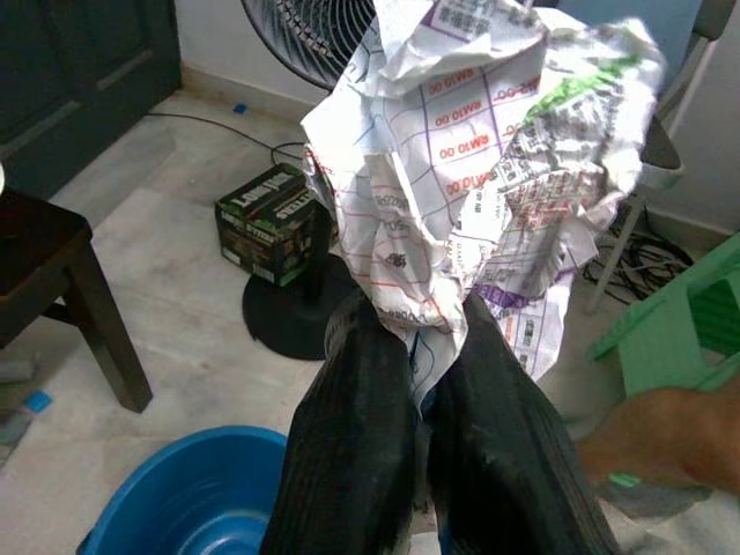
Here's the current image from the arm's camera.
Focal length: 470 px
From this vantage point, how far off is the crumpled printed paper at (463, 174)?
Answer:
6.4 centimeters
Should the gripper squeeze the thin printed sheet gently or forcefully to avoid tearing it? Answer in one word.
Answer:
Gently
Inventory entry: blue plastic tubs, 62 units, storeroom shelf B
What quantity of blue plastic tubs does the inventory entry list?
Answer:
The entry lists 62 units of blue plastic tubs.
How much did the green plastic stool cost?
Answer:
I can't tell the stool's price from the photo.
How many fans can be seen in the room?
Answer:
Just one
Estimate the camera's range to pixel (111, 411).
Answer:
80.3 centimeters
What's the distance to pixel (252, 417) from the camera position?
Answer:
83.4 centimeters
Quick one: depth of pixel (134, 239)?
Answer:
102.7 centimeters
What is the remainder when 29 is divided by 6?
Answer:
The remainder is 5
